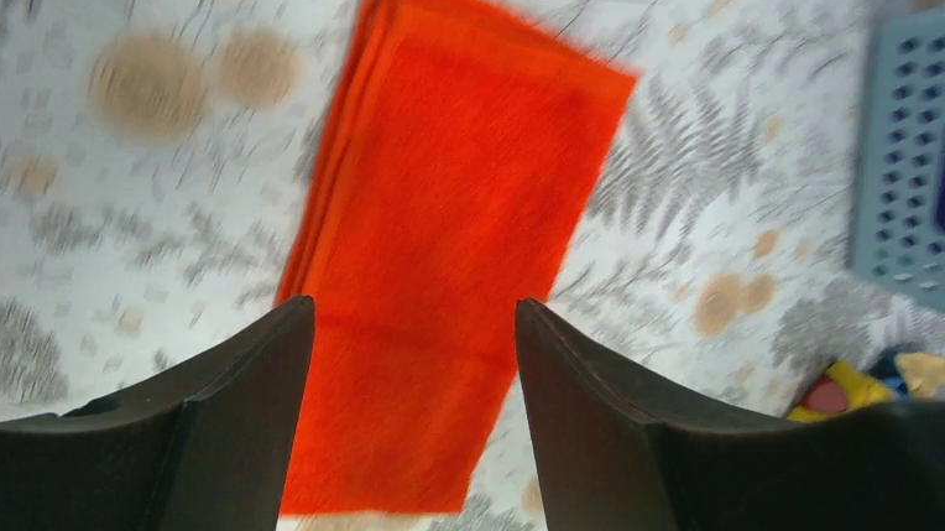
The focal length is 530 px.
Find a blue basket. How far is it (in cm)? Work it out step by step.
Position in the image: (899, 220)
Endpoints: (897, 19), (897, 292)
Span in the image = 292 - 19 = 273 px
Actual span: about 19.3 cm
Distance = focal length * actual span / span in the image = 530 * 19.3 / 273 = 37.5 cm
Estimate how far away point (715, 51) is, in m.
0.306
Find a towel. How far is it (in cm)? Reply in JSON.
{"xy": [476, 110], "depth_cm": 24.2}
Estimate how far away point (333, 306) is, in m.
0.237
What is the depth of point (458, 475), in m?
0.298
